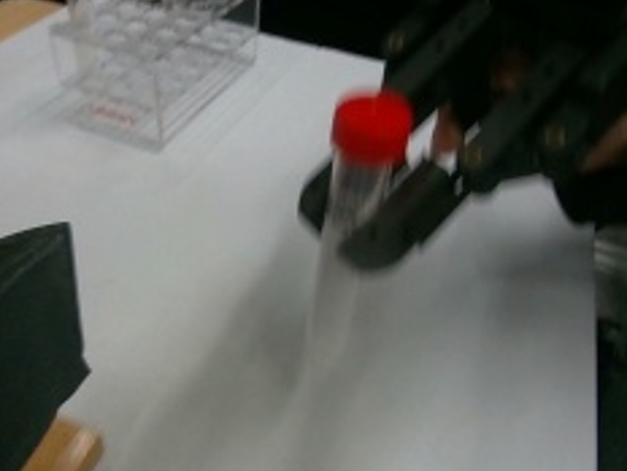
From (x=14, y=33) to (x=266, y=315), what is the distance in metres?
0.434

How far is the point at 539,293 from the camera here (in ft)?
1.112

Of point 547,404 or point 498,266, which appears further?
point 498,266

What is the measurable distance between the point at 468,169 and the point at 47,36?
0.477 m

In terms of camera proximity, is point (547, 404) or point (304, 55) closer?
point (547, 404)

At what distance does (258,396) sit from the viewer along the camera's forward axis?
0.274m

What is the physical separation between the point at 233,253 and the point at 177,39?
0.151m

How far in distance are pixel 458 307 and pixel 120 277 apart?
0.186m

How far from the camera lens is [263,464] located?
25.1 cm

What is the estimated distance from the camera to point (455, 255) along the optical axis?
0.356m

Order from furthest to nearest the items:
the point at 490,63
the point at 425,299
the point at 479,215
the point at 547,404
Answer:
the point at 479,215
the point at 425,299
the point at 547,404
the point at 490,63

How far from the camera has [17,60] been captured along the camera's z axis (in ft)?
1.575

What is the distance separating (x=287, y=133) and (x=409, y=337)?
19.4 cm

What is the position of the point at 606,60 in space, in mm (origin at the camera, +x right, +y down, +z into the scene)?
(81, -48, 163)

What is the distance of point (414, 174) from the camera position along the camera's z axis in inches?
6.90

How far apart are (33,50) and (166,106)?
0.602ft

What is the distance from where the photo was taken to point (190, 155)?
0.407 m

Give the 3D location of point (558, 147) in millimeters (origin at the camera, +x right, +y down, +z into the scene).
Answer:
(67, -24, 162)

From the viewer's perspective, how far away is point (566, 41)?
0.584 ft

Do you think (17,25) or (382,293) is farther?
(17,25)

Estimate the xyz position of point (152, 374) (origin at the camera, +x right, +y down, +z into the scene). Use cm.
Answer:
(-7.6, 6.6, 27.7)

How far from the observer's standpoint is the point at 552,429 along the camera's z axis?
0.275 m

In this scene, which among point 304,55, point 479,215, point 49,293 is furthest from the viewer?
point 304,55
